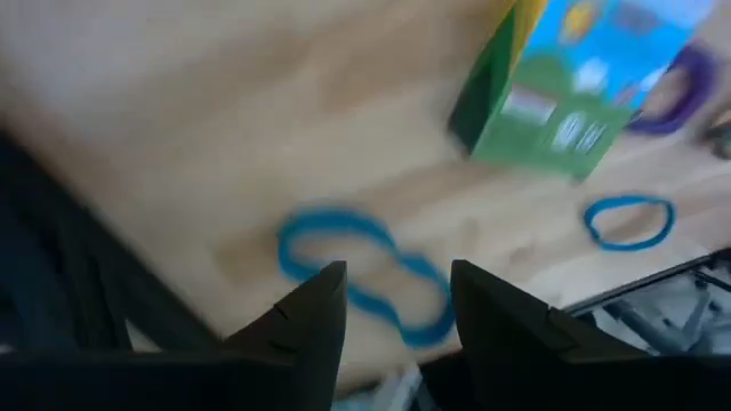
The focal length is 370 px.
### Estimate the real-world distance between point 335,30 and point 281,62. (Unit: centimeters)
About 2.4 cm.

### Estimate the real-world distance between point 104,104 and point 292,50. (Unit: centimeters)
About 7.5 cm.

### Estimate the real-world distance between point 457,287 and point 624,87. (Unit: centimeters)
About 12.2 cm.

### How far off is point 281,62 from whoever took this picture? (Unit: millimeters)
About 145 mm.

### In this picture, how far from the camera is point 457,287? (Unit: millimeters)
About 102 mm.

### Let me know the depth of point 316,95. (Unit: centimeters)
About 15.6 cm.

